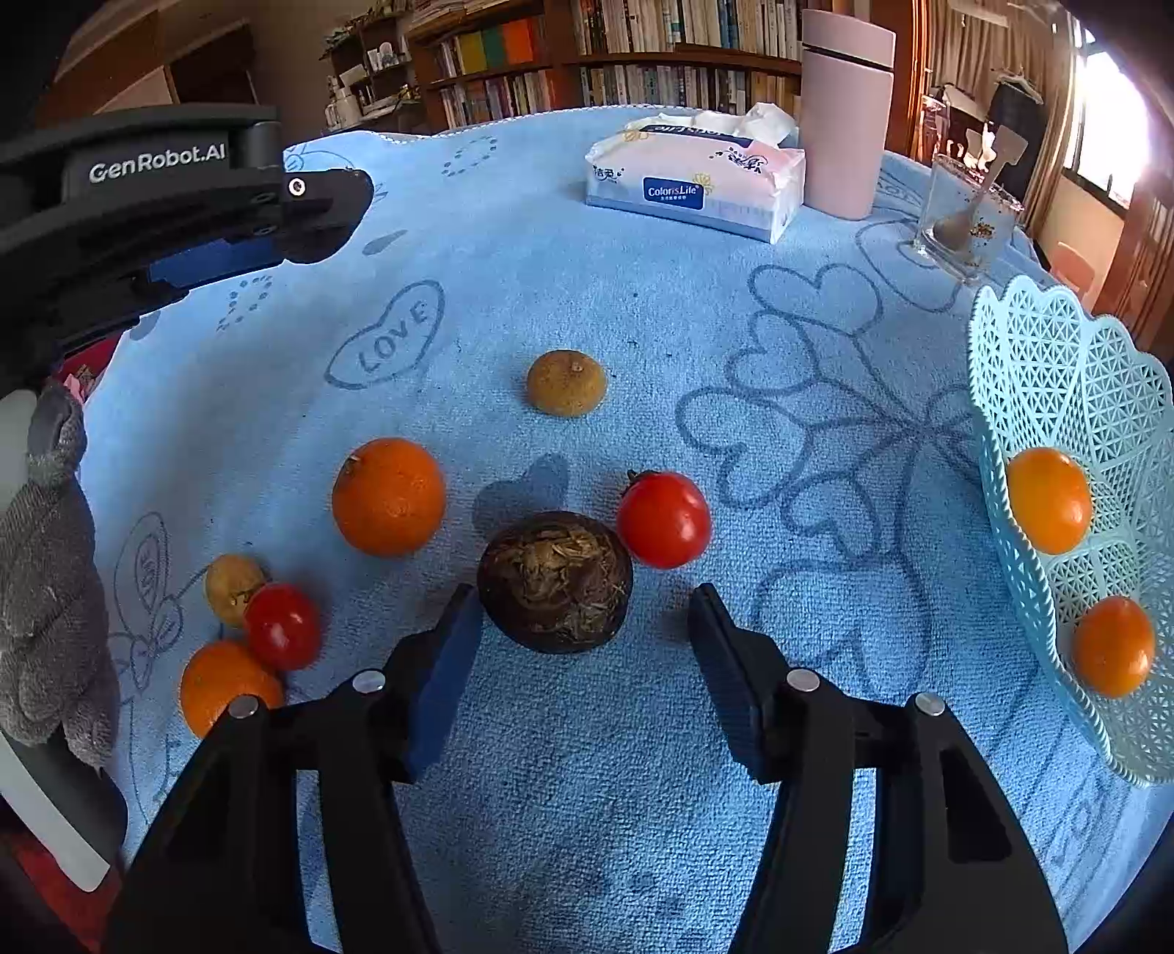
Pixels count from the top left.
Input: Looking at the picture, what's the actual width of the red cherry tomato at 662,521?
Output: about 2.6 centimetres
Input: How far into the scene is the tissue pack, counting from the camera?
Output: about 19.8 centimetres
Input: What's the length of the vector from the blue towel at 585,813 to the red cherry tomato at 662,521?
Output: about 8.2 centimetres
